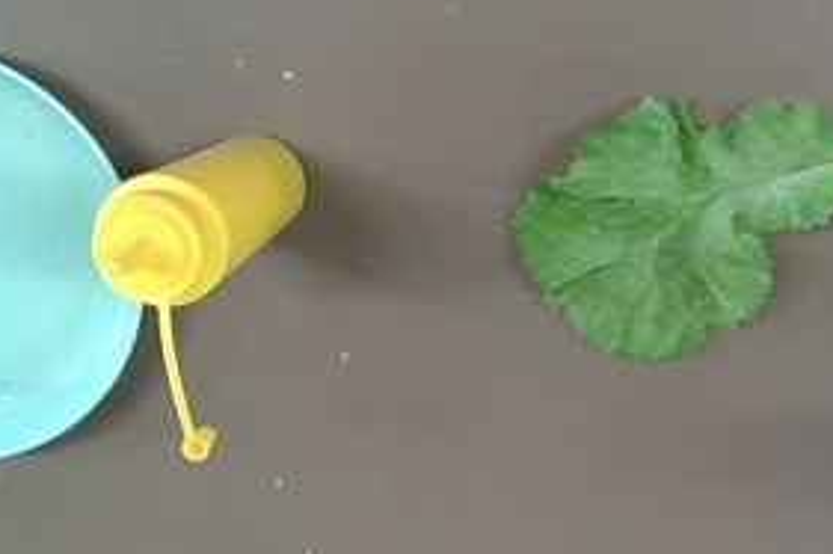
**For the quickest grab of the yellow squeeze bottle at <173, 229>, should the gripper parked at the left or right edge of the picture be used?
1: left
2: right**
1

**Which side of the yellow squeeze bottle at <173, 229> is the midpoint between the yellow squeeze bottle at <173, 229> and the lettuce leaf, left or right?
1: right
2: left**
1

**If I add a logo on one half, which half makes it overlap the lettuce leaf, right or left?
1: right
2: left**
1

